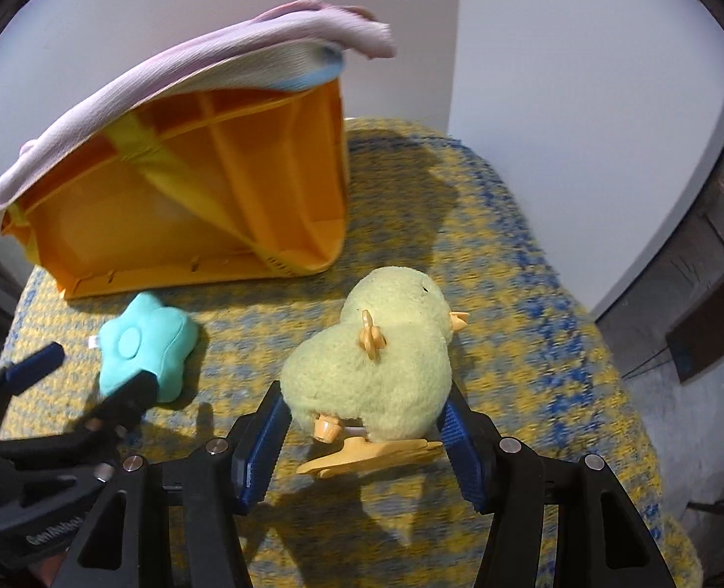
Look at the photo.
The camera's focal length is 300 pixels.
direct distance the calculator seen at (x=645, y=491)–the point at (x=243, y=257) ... not in frame
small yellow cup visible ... false
3D dist the yellow-green chick plush seen at (x=377, y=364) to the point at (x=438, y=310) ... 3.4 centimeters
camera-to-woven cover seen at (x=530, y=315) distance ... 15.8 centimeters
